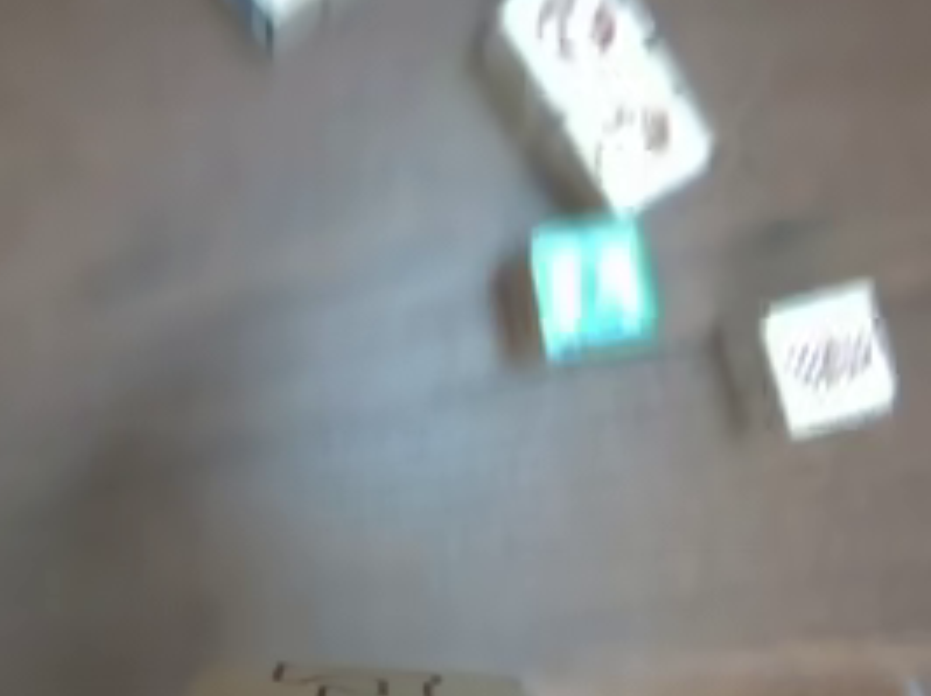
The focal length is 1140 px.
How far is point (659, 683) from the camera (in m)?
0.315
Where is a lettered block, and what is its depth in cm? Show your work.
Pixel: (582, 71)
Edge pixels: (518, 131), (663, 45)
Span in pixels = √((663 − 518)² + (131 − 45)²) = 169 px
Physical span ≈ 4.3 cm
Depth = focal length × physical span ÷ span in pixels = 1140 × 4.3 ÷ 169 = 29.0 cm
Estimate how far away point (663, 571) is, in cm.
31.7
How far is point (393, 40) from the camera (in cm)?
31.9
